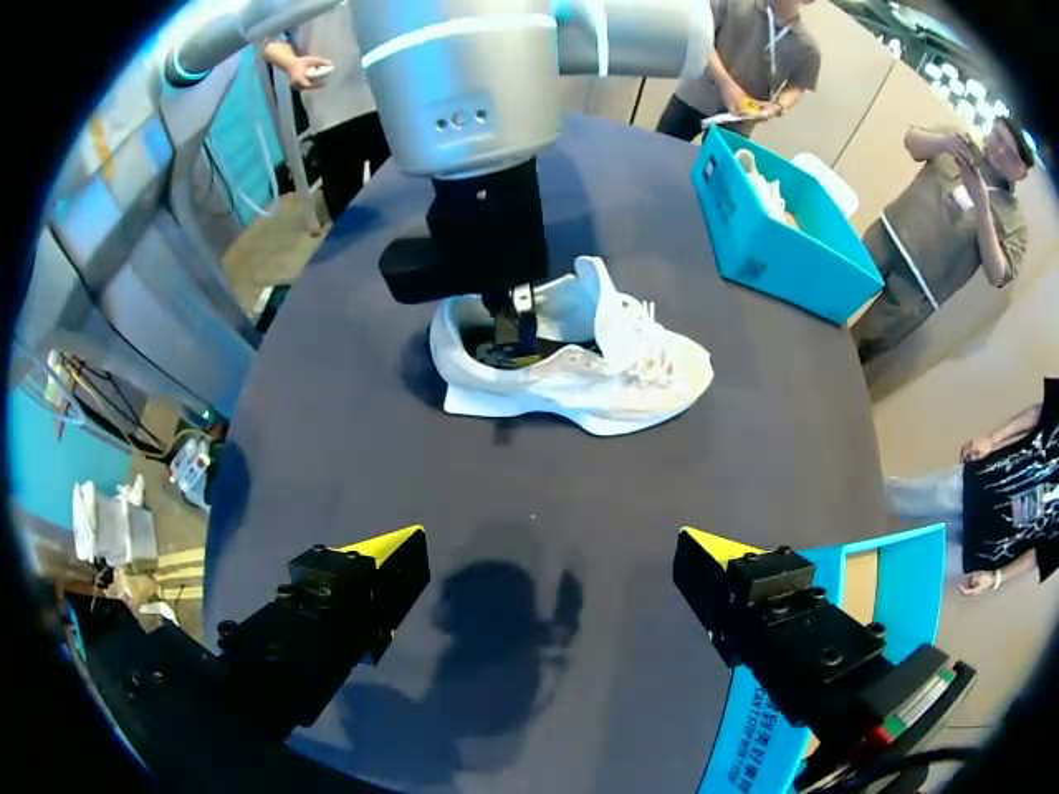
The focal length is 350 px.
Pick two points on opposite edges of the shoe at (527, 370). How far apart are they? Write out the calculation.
Actual size ≈ 21.6 cm
Opposite edges: (447, 396), (661, 327)
Size in the image = √((661 − 447)² + (396 − 327)²) = 225 px
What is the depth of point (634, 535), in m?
0.322
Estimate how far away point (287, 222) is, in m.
1.442
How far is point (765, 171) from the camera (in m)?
0.549
